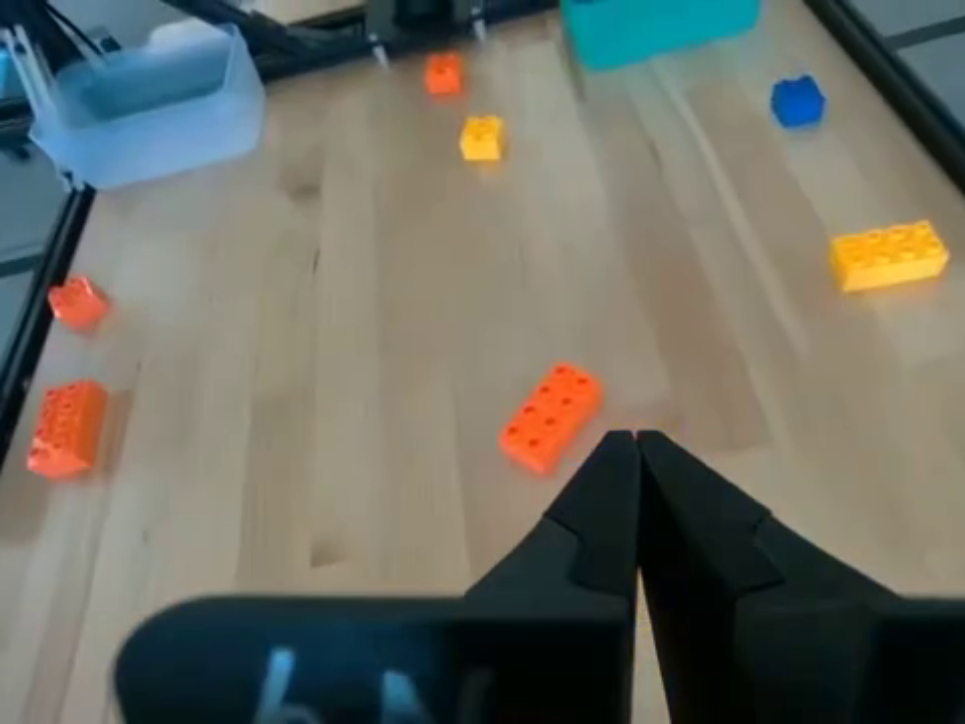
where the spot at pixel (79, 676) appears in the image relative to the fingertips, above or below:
Below.
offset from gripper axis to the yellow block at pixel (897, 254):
21 cm to the right, then 3 cm down.
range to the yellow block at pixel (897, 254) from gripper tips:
39 cm.
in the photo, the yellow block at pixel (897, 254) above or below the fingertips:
Above.
